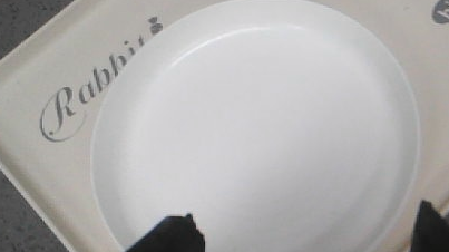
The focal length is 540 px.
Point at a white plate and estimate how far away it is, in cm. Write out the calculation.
Position in the image: (264, 120)
Edges: (129, 65), (389, 226)
Size in the image = sqrt((389 - 129)^2 + (226 - 65)^2) = 306 px
Real size ≈ 17.8 cm
Depth = focal length * real size / size in the image = 540 * 17.8 / 306 = 31.4 cm
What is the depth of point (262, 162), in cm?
31.5
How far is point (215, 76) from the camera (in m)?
0.338
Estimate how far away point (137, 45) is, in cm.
35.5
